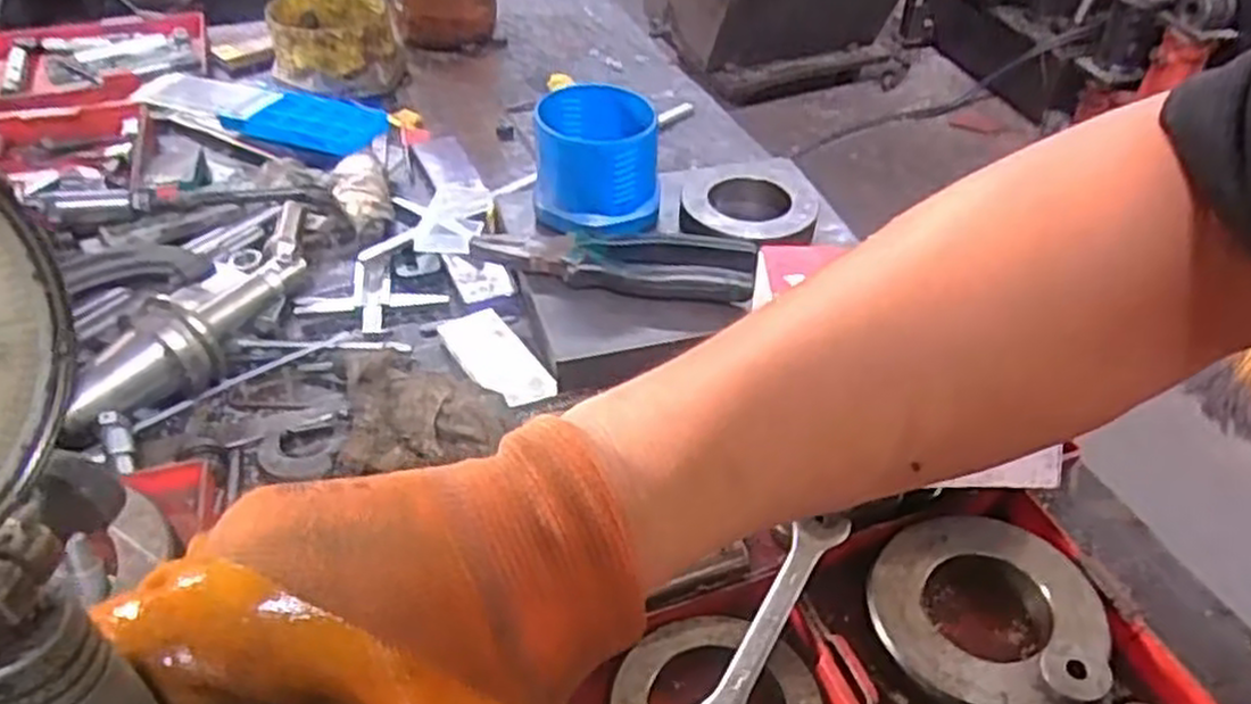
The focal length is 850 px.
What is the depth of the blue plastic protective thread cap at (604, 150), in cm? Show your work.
Opposite edges: (596, 84), (596, 237)
Actual span ≈ 10.9 cm
Apparent span = 237 − 84 = 153 px
Distance from the camera = focal length × actual span / apparent span = 850 × 10.9 / 153 = 60.6 cm
